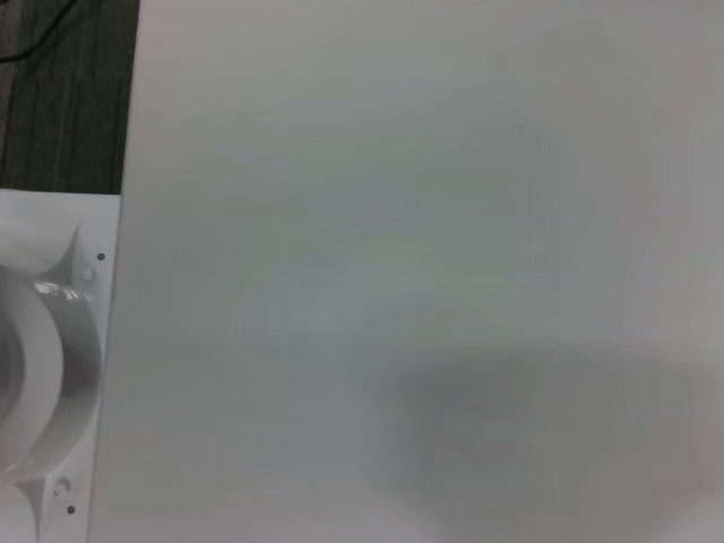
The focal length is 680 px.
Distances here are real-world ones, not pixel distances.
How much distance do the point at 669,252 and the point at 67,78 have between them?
107.0cm

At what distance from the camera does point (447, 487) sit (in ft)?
0.643

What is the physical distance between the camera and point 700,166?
21.1cm

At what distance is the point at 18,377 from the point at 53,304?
78mm

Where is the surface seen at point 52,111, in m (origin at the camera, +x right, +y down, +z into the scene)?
(-0.486, -0.249, 1.062)

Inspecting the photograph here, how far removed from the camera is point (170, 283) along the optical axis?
0.209 m

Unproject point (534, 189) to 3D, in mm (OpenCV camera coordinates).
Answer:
(51, -26, 211)

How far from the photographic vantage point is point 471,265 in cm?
20.7

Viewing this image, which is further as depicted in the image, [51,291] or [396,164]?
[51,291]

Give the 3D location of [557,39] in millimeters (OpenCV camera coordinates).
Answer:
(60, -74, 219)

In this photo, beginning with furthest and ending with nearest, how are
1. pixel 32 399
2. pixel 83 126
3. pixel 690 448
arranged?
pixel 83 126, pixel 32 399, pixel 690 448

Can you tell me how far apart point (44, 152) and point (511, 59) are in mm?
1004

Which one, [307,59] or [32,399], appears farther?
[32,399]

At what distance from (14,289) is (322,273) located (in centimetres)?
50.7

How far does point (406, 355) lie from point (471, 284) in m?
0.029

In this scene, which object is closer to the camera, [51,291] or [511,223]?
[511,223]

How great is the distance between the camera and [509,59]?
0.716ft

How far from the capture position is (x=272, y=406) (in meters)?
0.201

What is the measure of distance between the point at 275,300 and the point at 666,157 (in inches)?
5.00

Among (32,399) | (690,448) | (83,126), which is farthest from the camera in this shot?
(83,126)

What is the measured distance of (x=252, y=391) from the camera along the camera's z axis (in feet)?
0.663

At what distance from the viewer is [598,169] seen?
0.693 feet

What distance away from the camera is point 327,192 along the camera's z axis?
0.212 meters
